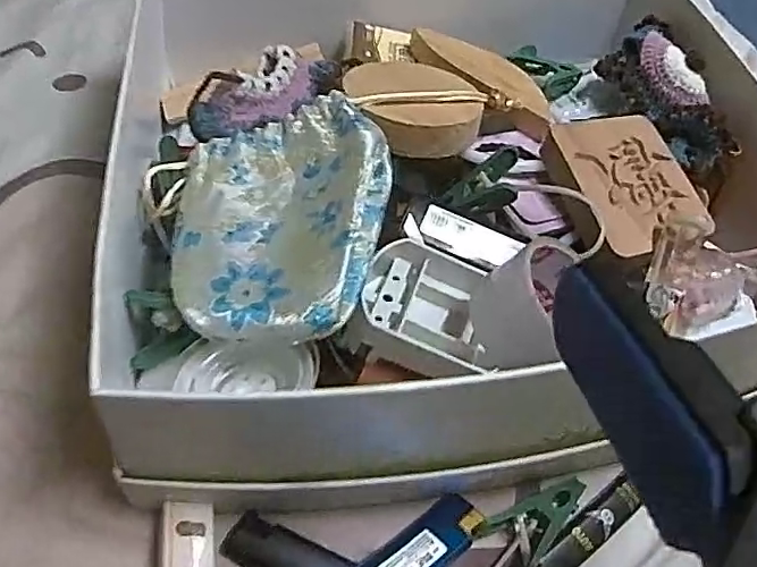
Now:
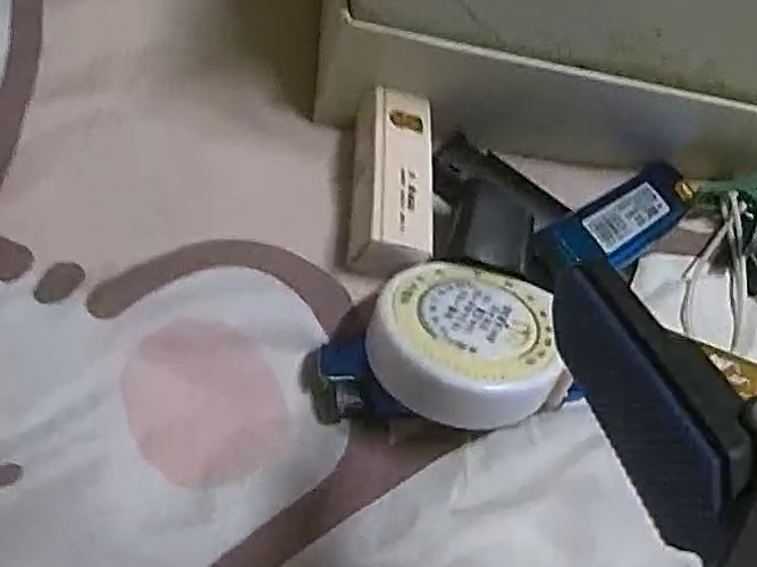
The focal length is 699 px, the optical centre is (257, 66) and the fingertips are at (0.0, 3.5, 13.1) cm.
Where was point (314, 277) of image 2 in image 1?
out of view
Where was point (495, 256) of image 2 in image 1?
out of view
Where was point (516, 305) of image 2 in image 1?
out of view
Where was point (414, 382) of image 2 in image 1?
out of view
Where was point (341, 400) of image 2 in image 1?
out of view
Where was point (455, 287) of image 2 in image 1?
out of view
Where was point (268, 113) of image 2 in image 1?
[96, 513]
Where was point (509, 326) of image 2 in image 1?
out of view
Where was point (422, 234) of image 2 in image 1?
out of view
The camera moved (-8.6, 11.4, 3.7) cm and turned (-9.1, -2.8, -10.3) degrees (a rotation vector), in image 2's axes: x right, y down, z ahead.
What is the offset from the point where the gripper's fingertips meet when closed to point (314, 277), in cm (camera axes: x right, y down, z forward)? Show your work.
Same point in image 1: out of view, so can't triangulate
Depth ≈ 18.8 cm
Right of the camera ≈ 1.6 cm
Down from the camera ≈ 5.9 cm
From the fingertips = (right, down, depth) - fingertips = (1.6, 5.9, 18.8) - (0.0, 3.5, 13.1) = (1.6, 2.4, 5.7) cm
Between the fingers? no
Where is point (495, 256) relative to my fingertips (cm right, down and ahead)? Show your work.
Same point in image 1: out of view, so can't triangulate
Depth ≈ 18.1 cm
Right of the camera ≈ 6.6 cm
Down from the camera ≈ 5.3 cm
From the fingertips = (right, down, depth) - fingertips = (6.6, 5.3, 18.1) - (0.0, 3.5, 13.1) = (6.6, 1.8, 5.0) cm
Between the fingers? no
